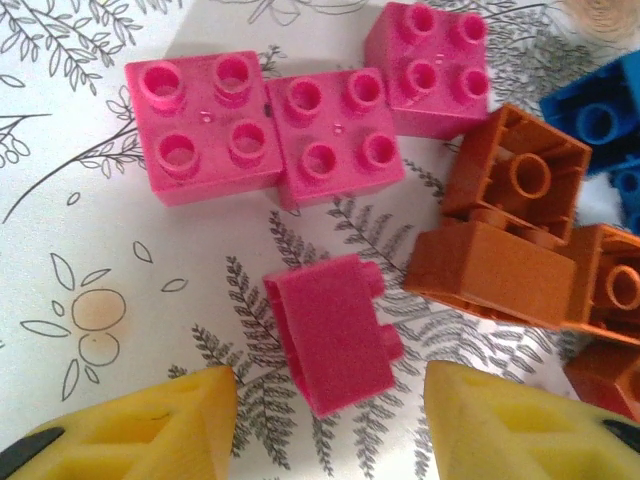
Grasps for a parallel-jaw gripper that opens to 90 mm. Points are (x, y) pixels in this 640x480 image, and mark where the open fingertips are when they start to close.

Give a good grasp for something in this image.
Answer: [[317, 212], [322, 431]]

